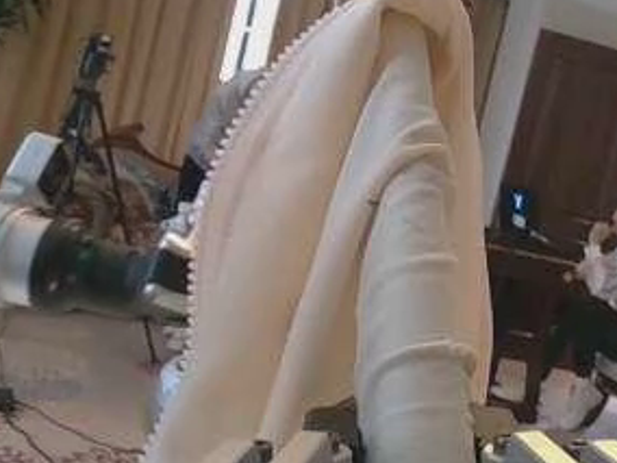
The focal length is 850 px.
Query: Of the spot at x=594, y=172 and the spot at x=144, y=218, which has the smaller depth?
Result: The spot at x=144, y=218 is the nearer one.
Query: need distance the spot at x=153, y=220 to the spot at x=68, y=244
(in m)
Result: It comes to 3.33 m.
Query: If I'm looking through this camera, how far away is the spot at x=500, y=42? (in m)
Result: Roughly 5.20 m from the viewpoint.
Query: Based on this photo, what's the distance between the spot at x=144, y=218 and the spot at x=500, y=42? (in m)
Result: I'd say 2.62 m.
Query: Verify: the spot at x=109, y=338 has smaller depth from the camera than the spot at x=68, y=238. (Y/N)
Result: N
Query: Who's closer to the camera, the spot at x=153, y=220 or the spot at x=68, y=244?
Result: That's the spot at x=68, y=244.
